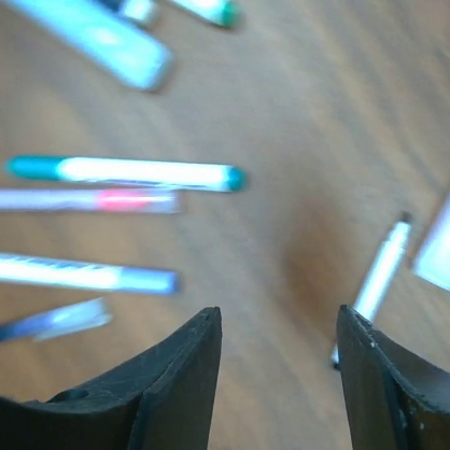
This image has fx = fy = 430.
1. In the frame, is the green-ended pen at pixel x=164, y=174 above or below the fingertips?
above
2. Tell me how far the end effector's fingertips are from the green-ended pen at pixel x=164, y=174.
~108 mm
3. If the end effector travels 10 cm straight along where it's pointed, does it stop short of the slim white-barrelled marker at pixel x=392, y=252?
no
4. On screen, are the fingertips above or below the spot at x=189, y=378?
above
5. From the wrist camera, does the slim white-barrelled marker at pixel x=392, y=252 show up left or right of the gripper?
right
